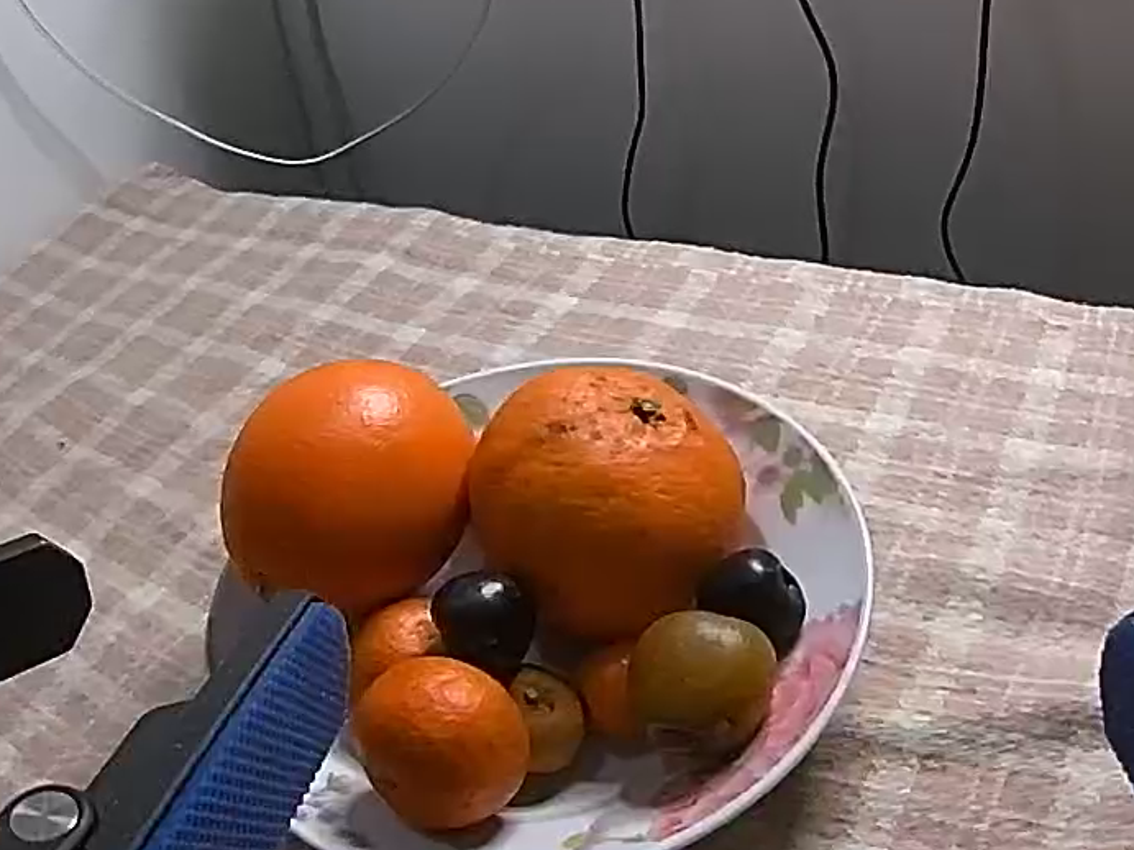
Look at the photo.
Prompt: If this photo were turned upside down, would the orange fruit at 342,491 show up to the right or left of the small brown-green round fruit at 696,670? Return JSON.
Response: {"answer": "right"}

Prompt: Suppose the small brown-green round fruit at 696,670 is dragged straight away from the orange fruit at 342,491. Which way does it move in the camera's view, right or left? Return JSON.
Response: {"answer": "right"}

